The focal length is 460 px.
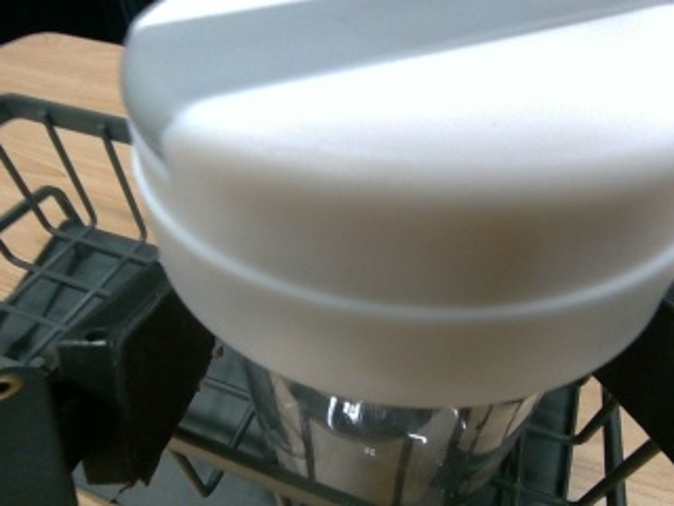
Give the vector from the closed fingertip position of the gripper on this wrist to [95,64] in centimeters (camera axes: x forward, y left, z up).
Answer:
(33.9, 24.7, 19.1)

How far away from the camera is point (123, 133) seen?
0.559ft

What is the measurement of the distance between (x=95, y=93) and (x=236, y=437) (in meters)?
0.364

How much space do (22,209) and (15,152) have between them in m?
0.177

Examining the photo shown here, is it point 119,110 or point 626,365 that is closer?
point 626,365

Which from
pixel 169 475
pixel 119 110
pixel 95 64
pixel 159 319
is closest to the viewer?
pixel 159 319

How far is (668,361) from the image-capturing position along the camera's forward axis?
2.71 inches

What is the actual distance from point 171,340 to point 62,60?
0.502 metres

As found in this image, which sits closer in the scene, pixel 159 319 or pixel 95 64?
pixel 159 319

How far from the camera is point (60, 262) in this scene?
20.4 centimetres

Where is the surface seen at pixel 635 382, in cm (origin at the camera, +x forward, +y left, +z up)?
(7.6, -5.1, -2.2)

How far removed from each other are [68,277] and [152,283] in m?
0.149

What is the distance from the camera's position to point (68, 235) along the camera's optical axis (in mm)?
206

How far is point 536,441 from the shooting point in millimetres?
154

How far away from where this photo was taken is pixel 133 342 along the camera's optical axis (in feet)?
0.214

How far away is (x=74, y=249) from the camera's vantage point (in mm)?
207

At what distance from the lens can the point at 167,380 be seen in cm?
7.5

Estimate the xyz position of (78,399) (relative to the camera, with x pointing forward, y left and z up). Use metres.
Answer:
(0.064, 0.036, -0.020)

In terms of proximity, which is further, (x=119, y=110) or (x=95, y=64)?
(x=95, y=64)

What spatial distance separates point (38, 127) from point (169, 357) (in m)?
0.368

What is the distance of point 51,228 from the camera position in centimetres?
20.7

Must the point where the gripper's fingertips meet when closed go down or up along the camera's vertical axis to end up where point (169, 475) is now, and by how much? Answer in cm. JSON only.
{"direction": "down", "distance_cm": 7.1}

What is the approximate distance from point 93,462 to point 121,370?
1.7 centimetres

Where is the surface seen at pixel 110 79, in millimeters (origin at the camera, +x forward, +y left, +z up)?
(425, 209, 160)

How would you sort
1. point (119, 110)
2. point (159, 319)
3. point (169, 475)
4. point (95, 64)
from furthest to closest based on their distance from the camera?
point (95, 64) → point (119, 110) → point (169, 475) → point (159, 319)

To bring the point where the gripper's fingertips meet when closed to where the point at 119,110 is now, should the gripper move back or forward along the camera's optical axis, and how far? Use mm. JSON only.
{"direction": "forward", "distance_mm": 269}

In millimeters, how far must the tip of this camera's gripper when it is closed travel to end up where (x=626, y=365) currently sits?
53
